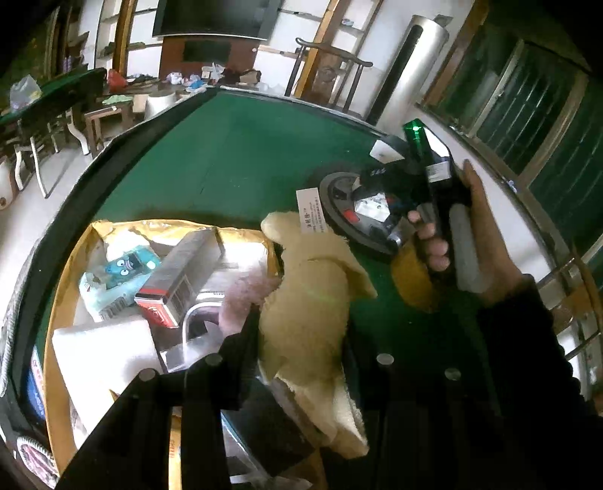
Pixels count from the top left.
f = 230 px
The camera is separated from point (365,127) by 61.1 centimetres.
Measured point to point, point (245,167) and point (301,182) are 8.3 centimetres apart.
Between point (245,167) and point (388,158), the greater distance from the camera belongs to point (388,158).
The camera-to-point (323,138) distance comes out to 45.7 centimetres.
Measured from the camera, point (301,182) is 32.5 centimetres away.
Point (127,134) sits 27.0 centimetres from the camera.
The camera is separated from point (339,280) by 11.6 centimetres.
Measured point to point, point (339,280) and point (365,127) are 65.8 centimetres apart.
